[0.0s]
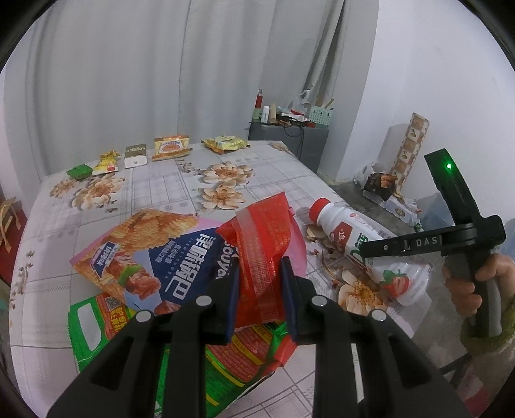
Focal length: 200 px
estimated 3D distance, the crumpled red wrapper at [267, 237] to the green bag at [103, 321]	17 cm
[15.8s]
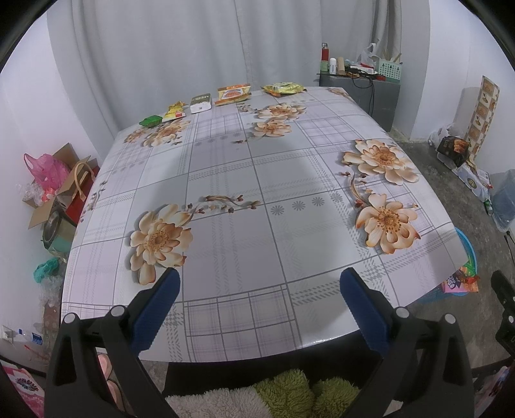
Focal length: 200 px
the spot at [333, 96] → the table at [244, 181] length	39 cm
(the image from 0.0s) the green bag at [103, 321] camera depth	12 cm
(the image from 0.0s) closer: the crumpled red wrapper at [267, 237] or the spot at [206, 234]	The crumpled red wrapper at [267, 237]
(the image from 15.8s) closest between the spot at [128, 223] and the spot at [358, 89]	The spot at [128, 223]
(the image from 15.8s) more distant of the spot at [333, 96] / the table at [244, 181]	The spot at [333, 96]
